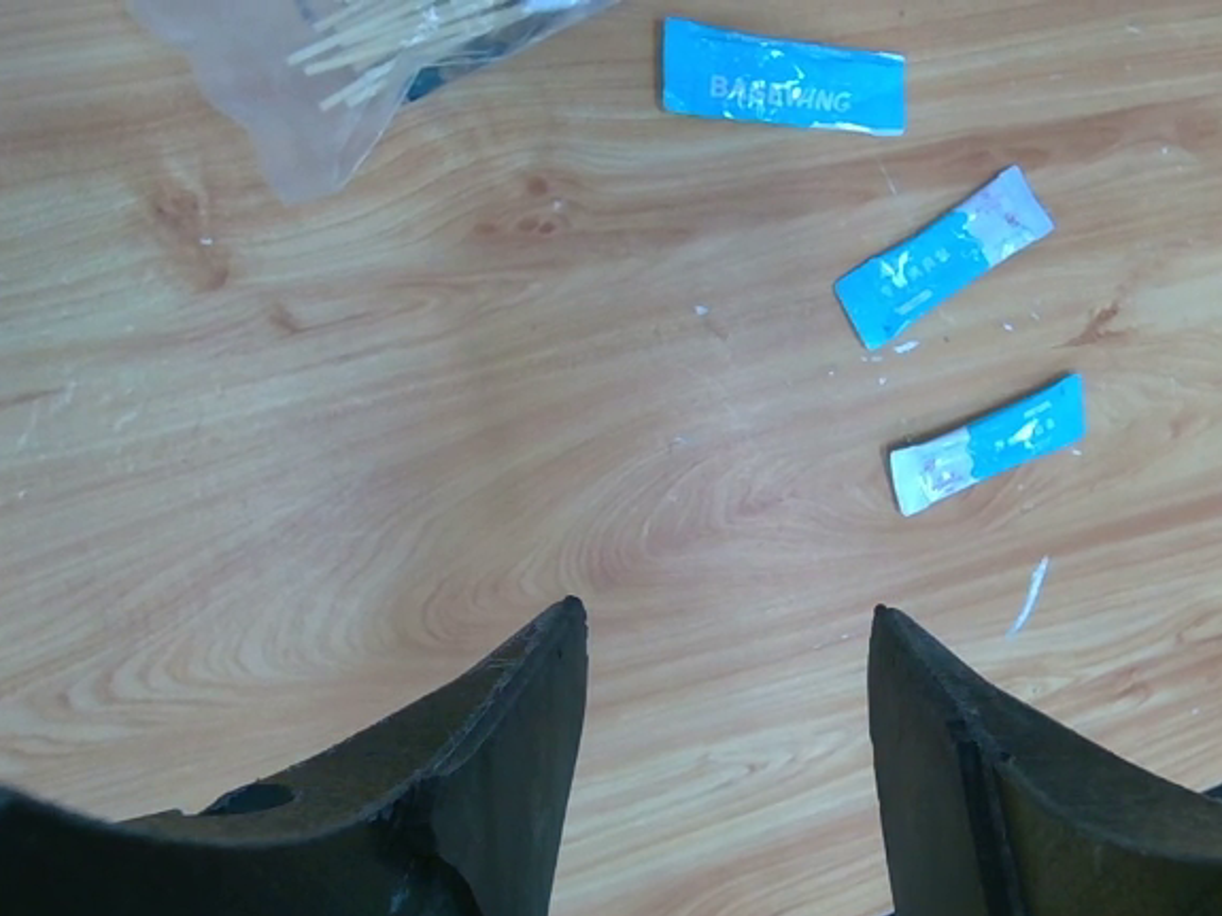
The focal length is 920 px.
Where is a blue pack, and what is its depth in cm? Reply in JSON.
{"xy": [738, 75], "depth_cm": 26.4}
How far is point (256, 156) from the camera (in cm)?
23.7
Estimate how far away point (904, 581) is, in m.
0.322
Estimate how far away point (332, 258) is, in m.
0.248
